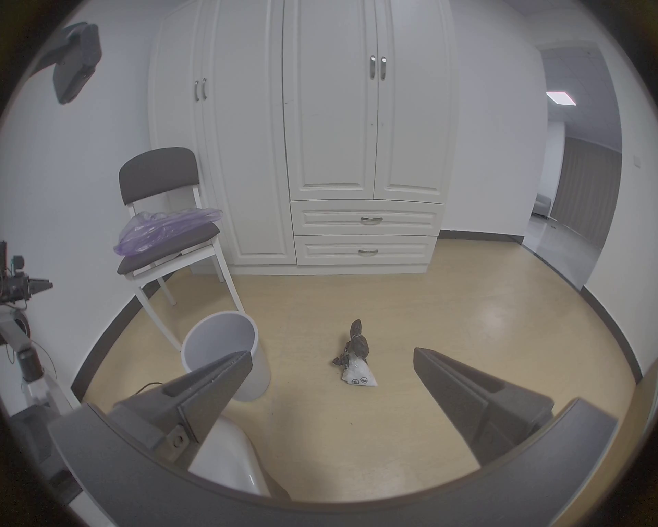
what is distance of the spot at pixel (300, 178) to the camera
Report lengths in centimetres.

75.6 cm

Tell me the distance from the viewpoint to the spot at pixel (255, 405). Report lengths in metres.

0.455 m

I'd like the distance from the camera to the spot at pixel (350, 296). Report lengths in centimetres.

89.8 cm

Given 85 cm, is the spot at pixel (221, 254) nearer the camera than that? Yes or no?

yes

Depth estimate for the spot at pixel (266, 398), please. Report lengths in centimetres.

47.7 cm

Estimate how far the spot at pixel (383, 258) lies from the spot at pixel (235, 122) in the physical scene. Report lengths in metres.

1.007 m

